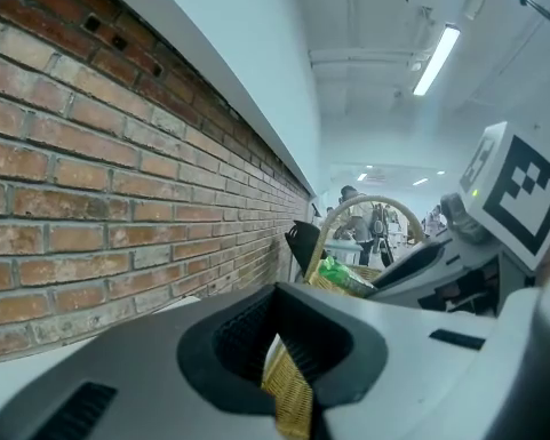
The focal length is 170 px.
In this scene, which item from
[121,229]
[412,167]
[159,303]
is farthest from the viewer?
[412,167]

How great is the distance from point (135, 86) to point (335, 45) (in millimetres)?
2143

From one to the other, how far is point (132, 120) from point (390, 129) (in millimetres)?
3838

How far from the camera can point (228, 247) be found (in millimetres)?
738

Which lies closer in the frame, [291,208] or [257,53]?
[257,53]

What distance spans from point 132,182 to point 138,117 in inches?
5.93

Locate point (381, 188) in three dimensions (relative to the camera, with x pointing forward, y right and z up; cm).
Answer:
(349.3, 240.2, 67.8)

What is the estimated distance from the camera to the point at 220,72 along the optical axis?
0.368 m

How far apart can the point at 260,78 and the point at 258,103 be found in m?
0.105

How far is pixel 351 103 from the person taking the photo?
258.0 centimetres

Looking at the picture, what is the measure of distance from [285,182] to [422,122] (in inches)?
129.95

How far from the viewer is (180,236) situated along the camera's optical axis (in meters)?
0.477

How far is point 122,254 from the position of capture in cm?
31.3

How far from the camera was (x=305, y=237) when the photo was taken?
1.203 metres

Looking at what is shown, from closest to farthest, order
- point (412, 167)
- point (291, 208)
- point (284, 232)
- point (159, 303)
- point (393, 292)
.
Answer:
point (393, 292), point (159, 303), point (284, 232), point (291, 208), point (412, 167)

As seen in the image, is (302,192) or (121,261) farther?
(302,192)

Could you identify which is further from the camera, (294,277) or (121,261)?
(294,277)

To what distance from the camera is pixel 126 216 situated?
314 mm

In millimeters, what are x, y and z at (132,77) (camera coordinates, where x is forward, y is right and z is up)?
(236, -318, 304)

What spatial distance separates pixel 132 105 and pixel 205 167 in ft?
0.968

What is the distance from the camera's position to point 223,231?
0.692 metres

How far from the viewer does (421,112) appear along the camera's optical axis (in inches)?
94.24

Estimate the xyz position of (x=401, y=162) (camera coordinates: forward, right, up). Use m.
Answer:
(2.750, 2.436, 1.037)
